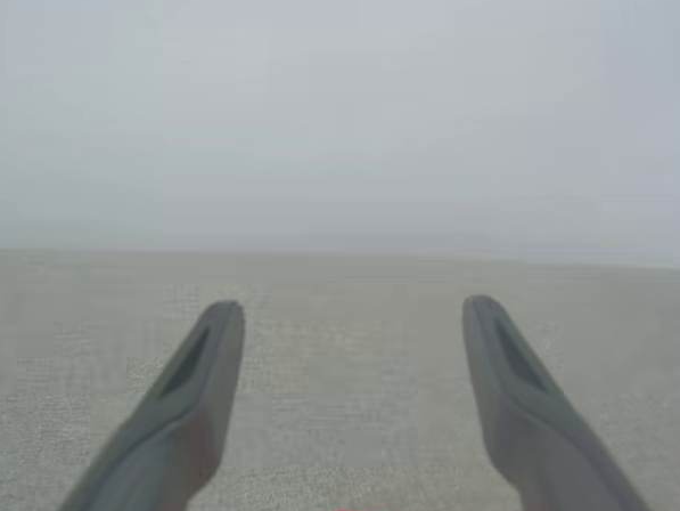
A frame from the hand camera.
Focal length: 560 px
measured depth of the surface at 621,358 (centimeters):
40.0
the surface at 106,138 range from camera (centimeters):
60.6
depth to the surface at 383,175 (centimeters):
67.1
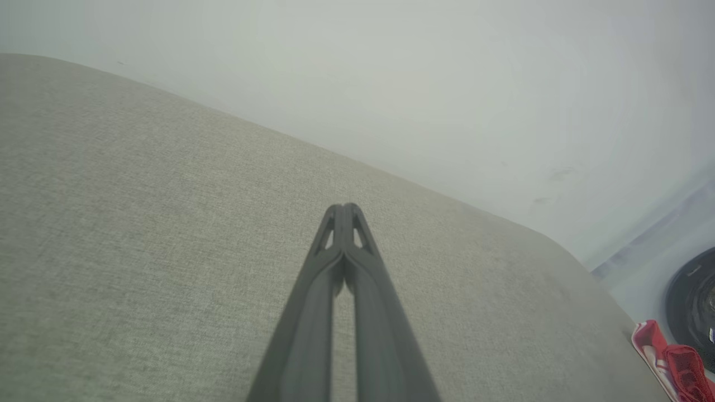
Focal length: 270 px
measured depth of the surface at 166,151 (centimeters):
27.8
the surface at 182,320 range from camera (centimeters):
16.7
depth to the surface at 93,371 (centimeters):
13.2
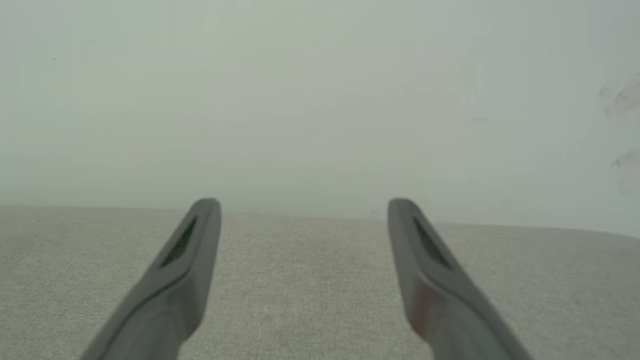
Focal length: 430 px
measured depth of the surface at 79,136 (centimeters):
69.8
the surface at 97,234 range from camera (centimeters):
45.7
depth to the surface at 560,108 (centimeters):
60.5
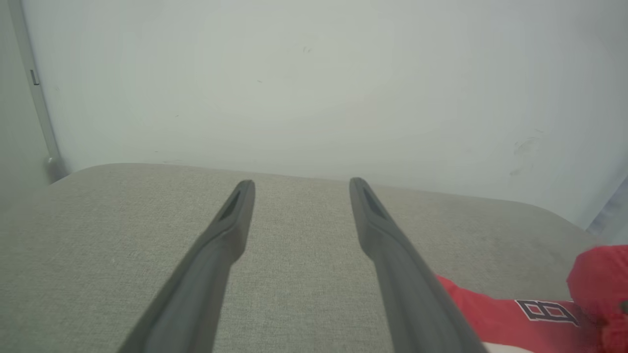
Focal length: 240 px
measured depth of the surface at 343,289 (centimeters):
26.7
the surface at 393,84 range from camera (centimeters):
64.6
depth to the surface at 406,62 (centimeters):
62.6
